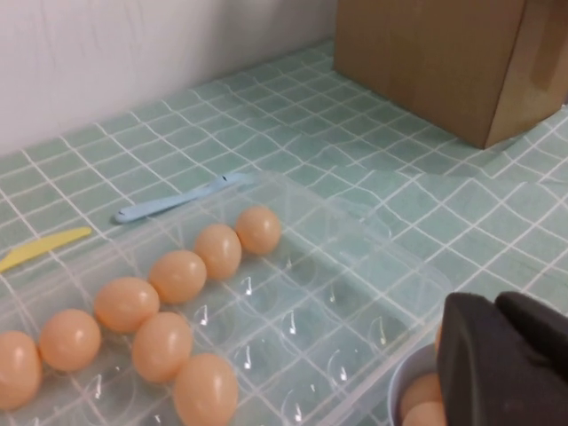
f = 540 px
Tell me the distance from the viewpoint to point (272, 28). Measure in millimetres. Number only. 842
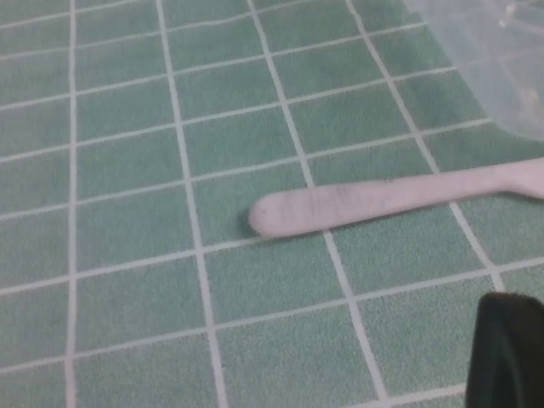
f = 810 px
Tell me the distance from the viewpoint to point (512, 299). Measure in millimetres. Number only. 112
